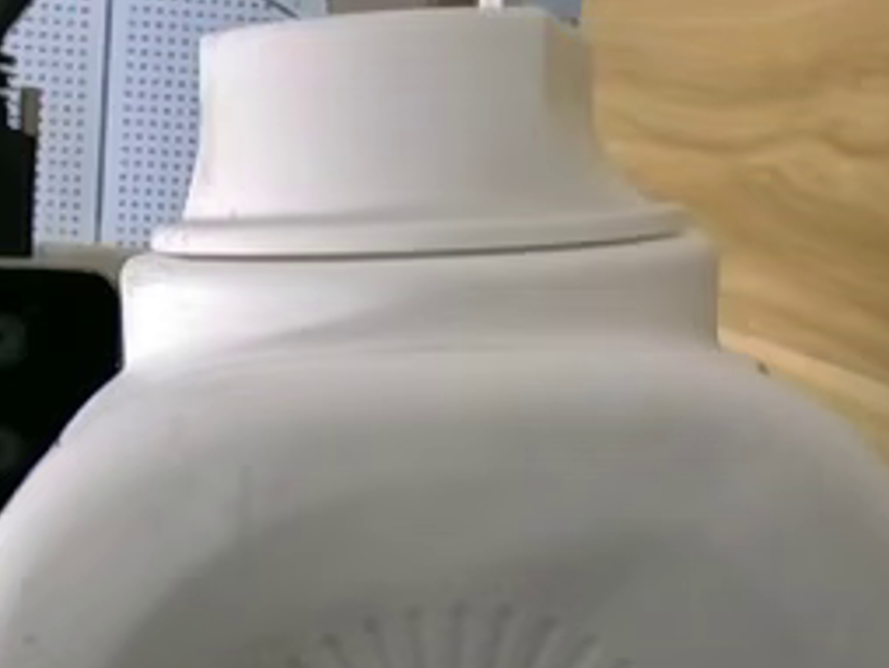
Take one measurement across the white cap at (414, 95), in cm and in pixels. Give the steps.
Real size ≈ 1.3 cm
Edge pixels: (411, 10), (420, 252)
Size in pixels = √((420 − 411)² + (252 − 10)²) = 242 px
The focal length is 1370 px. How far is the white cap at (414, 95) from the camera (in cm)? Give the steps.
Distance from the camera = focal length × real size / size in pixels = 1370 × 1.3 / 242 = 7.4 cm
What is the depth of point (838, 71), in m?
0.456
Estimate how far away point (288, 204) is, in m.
0.076
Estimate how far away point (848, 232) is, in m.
0.448
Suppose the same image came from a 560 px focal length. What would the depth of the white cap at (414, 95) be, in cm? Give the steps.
Distance from the camera = focal length × real size / size in pixels = 560 × 1.3 / 242 = 3.0 cm
